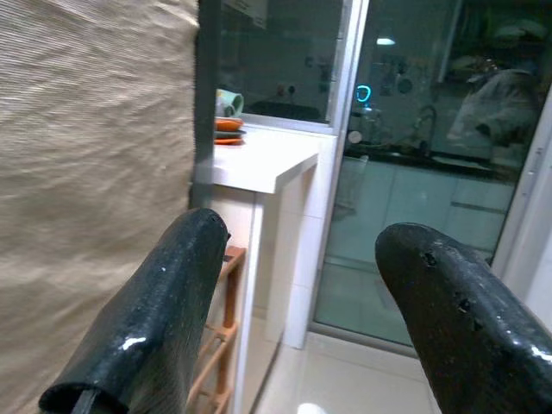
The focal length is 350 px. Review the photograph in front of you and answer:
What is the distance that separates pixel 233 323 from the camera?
75.1 centimetres

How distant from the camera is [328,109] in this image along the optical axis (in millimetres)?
1100

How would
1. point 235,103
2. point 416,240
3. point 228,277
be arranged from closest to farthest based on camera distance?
point 416,240 → point 228,277 → point 235,103

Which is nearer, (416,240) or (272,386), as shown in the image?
(416,240)

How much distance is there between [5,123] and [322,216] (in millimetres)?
982

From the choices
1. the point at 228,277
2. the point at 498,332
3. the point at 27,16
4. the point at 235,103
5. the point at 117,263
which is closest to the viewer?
the point at 498,332

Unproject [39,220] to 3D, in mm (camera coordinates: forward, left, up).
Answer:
(253, 174, -13)

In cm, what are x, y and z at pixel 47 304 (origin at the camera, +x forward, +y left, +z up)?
(27.0, 17.9, -8.0)

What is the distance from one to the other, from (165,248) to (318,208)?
1.076 m

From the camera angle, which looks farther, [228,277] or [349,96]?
[349,96]

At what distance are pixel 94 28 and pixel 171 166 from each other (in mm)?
171

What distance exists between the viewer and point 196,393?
2.137 ft

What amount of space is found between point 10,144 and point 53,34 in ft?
0.273

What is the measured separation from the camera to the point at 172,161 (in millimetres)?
415

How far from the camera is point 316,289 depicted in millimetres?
1312

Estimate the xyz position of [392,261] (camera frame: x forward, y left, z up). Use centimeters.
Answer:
(9.2, -3.1, -1.6)

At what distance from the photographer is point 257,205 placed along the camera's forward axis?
696 mm

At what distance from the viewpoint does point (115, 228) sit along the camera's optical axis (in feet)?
1.095

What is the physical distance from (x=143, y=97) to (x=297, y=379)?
1.078 m

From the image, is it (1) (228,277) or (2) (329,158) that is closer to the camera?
(1) (228,277)

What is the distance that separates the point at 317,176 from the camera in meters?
1.116

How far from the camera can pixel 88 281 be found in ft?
1.013

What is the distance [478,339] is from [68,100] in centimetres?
29.4
